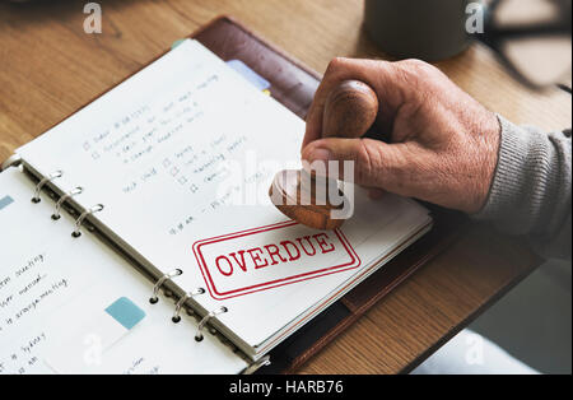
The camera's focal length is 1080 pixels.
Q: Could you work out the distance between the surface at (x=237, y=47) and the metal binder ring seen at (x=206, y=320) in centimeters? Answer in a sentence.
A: A string stretched from the surface at (x=237, y=47) to the metal binder ring seen at (x=206, y=320) would measure 20.2 centimetres.
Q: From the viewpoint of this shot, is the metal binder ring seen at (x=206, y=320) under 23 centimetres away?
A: no
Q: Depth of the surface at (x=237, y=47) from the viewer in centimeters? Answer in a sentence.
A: The scene depth at the surface at (x=237, y=47) is 68.1 centimetres.
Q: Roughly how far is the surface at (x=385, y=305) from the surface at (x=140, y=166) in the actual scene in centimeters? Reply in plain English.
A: Straight-line distance, the surface at (x=385, y=305) to the surface at (x=140, y=166): 15.8 centimetres.
